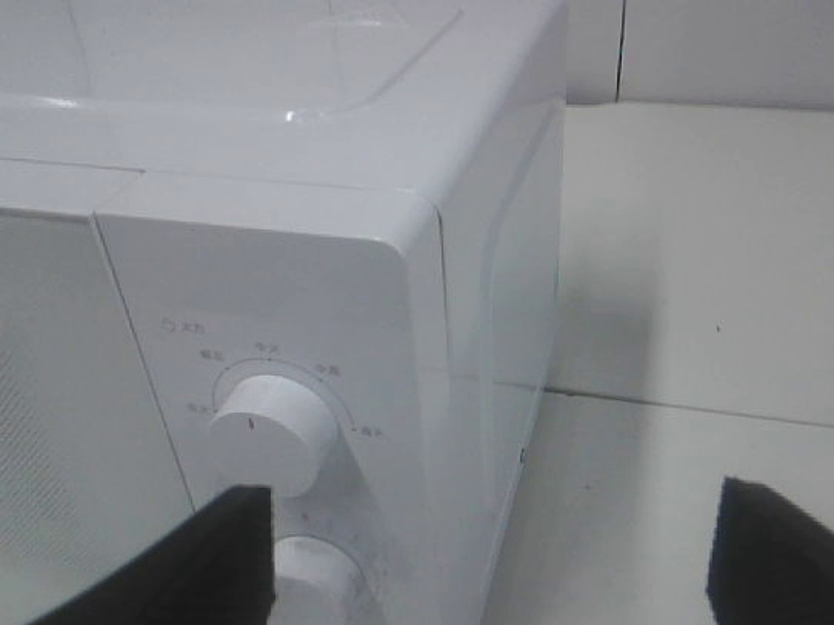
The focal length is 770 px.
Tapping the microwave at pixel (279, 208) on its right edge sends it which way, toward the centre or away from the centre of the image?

away from the centre

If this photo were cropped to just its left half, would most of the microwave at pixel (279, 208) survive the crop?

yes

